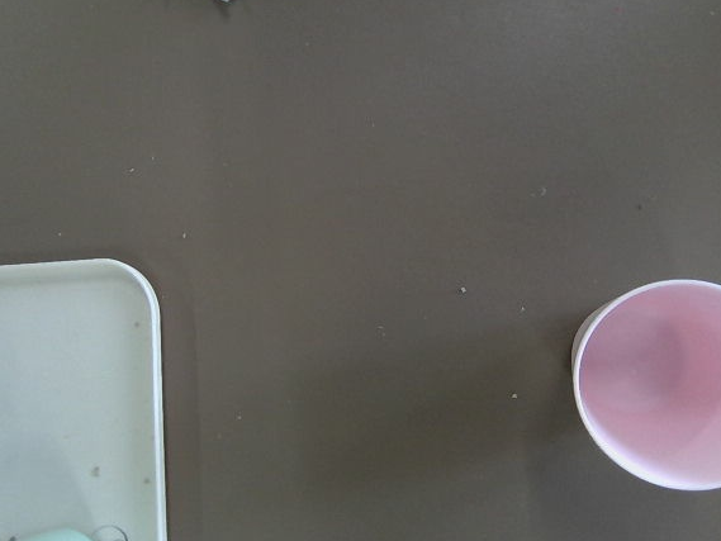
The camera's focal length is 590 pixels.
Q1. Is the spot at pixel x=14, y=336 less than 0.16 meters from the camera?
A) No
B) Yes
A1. A

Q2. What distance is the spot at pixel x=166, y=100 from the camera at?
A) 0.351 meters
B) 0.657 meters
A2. A

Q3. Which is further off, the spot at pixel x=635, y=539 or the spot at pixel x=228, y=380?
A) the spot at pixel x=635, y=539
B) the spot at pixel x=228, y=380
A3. B

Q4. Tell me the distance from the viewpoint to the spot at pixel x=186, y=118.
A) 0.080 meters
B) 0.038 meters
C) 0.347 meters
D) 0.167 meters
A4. C

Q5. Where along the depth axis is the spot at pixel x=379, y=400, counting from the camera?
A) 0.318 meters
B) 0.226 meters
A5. A

